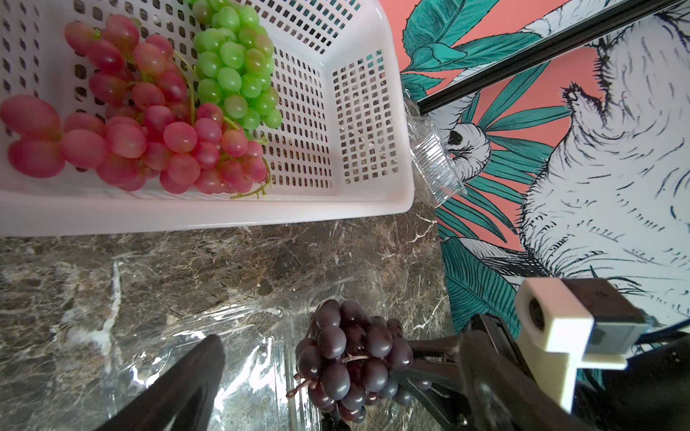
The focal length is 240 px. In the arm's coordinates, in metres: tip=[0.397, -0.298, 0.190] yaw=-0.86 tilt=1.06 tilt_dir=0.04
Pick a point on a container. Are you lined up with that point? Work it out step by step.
Container: pixel (260, 329)
Going straight down, the gripper lands at: (190, 314)
Gap right in the image ≈ 0.067 m
Gap up in the image ≈ -0.019 m
Image right, in the arm's axes = (cos(yaw), sin(yaw)) = (cos(-0.86), sin(-0.86)) = (0.652, -0.758)
Image up, in the arm's axes = (-sin(yaw), cos(yaw)) = (0.758, 0.652)
Move = gap right * image right + gap up * image up = 0.067 * (0.652, -0.758) + (-0.019) * (0.758, 0.652) = (0.029, -0.063) m
Target = tip + move = (0.397, -0.298) + (0.029, -0.063) = (0.426, -0.361) m
Length of the move = sqrt(0.029^2 + (-0.063)^2) = 0.069 m
Lined up (within 0.02 m)? 0.069 >= 0.02, so no
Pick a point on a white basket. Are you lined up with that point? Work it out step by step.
White basket: pixel (339, 147)
Going straight down, the gripper lands at: (190, 314)
Gap right in the image ≈ 0.159 m
Gap up in the image ≈ 0.205 m
Image right, in the arm's axes = (cos(yaw), sin(yaw)) = (cos(-0.86), sin(-0.86)) = (0.652, -0.758)
Image up, in the arm's axes = (-sin(yaw), cos(yaw)) = (0.758, 0.652)
Move = gap right * image right + gap up * image up = 0.159 * (0.652, -0.758) + 0.205 * (0.758, 0.652) = (0.259, 0.013) m
Target = tip + move = (0.397, -0.298) + (0.259, 0.013) = (0.656, -0.285) m
Length of the move = sqrt(0.259^2 + 0.013^2) = 0.259 m
Lined up (within 0.02 m)? 0.259 >= 0.02, so no
